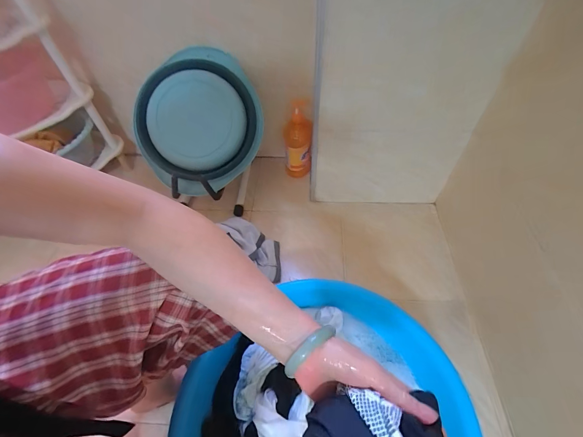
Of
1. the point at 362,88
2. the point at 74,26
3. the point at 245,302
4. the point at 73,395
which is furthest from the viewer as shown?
the point at 74,26

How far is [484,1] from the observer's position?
0.52m

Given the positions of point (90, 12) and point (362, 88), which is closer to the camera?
point (362, 88)

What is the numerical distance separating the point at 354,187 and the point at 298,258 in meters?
0.29

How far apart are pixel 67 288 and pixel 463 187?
3.223 feet

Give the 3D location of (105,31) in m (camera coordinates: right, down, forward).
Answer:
(-0.554, -0.557, 0.845)

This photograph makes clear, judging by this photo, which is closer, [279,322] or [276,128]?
[279,322]

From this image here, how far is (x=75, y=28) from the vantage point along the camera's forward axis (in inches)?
33.98

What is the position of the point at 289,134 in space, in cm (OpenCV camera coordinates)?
(-0.8, -28.9, 97.6)

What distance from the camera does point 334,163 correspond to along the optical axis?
32.64 inches

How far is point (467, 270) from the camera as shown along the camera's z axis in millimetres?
853

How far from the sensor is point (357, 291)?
60.2cm

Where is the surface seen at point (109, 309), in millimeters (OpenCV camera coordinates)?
(-208, 104, 324)

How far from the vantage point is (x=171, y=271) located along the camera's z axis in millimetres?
285

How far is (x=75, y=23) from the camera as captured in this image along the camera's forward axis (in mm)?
855

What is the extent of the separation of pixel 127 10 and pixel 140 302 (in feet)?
2.76

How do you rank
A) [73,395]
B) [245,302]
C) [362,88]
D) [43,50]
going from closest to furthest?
[245,302], [73,395], [362,88], [43,50]

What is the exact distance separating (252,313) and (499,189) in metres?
0.85

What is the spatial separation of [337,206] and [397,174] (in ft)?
0.70

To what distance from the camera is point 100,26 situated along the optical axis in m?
0.84

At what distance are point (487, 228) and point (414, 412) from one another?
2.670 feet

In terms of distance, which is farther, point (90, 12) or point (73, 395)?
point (90, 12)

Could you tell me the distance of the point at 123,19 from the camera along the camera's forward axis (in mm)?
795
